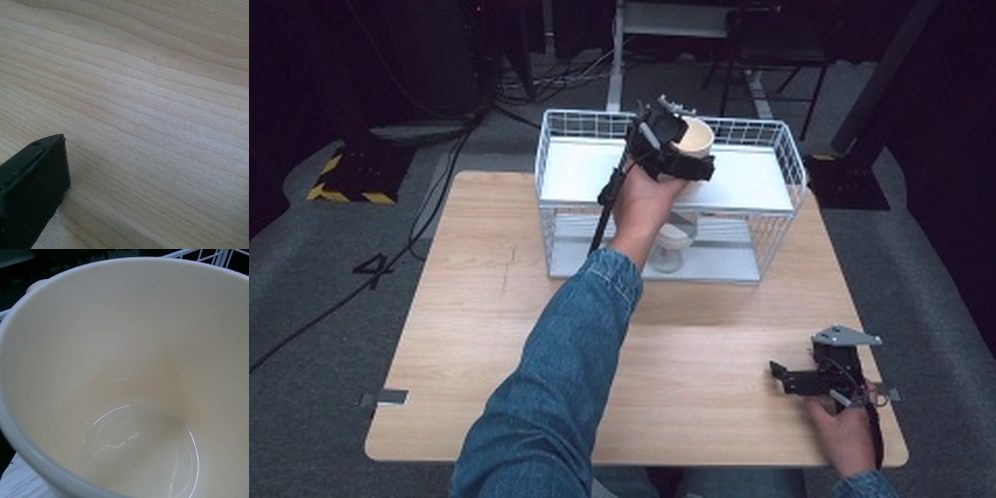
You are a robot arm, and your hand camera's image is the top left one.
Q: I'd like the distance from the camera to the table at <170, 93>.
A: The camera is 11.6 centimetres from the table at <170, 93>.
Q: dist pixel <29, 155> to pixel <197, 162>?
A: Roughly 6.7 centimetres.
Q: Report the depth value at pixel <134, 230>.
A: Roughly 8.9 centimetres from the viewpoint.
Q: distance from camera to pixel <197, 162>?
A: 9.8 centimetres or so.
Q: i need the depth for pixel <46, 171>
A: It's about 7.2 centimetres away.
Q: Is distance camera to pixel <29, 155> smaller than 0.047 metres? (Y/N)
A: N
